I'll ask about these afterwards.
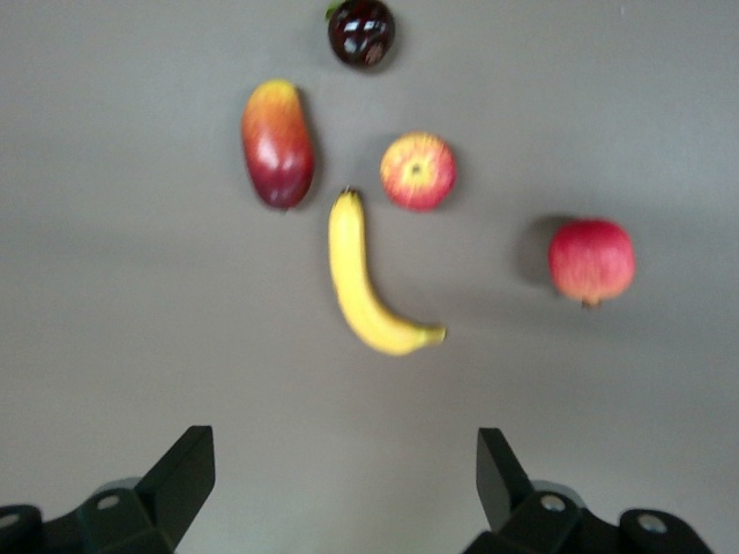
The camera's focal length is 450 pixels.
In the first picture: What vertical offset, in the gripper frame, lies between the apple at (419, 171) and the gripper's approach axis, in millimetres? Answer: up: 139
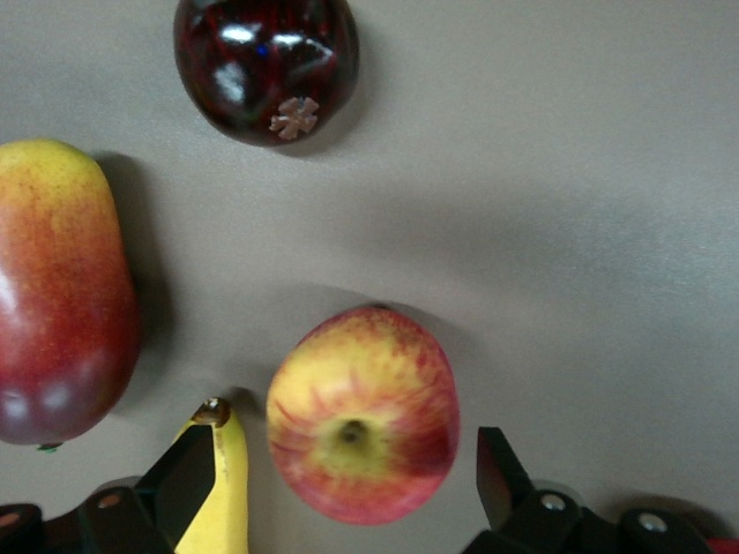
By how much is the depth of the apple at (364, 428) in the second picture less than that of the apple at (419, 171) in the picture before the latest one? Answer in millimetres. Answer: 253
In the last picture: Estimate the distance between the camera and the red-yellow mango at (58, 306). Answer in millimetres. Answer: 156
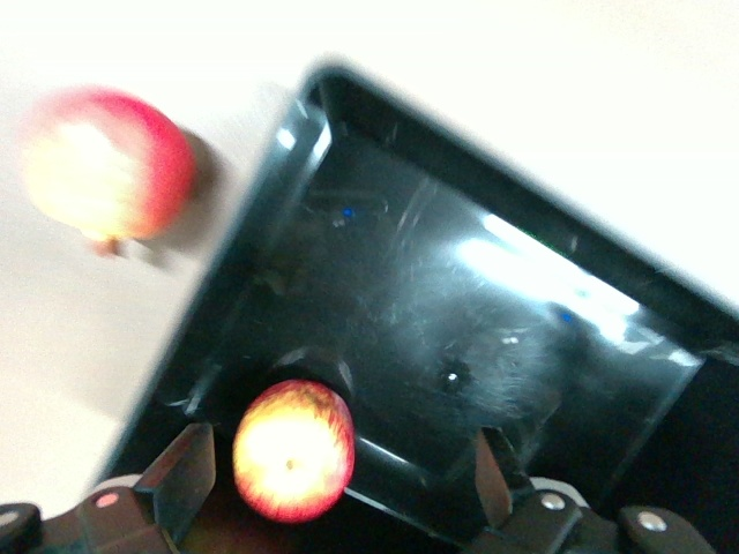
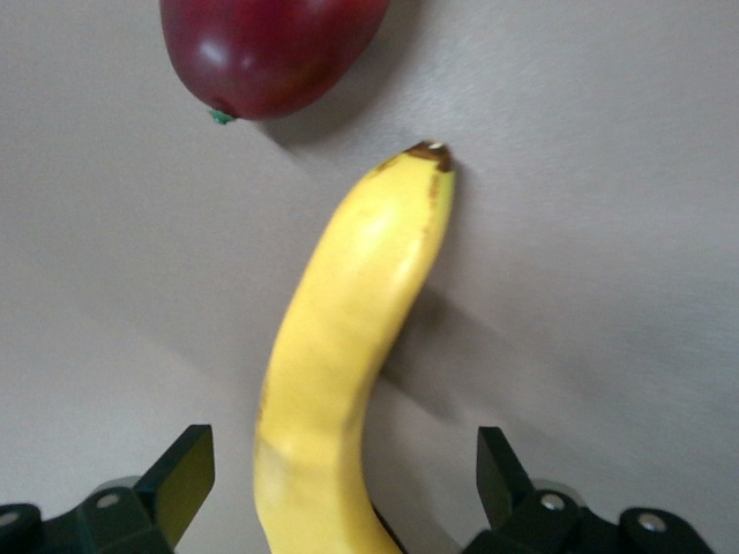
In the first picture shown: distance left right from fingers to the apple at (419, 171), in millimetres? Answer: right: 51
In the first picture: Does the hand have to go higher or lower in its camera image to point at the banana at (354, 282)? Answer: up
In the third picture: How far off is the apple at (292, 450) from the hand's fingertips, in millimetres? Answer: 85
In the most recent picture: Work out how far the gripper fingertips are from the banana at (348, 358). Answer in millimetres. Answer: 45
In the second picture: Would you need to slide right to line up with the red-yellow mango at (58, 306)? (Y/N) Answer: N
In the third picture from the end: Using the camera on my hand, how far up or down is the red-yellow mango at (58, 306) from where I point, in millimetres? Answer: up: 54
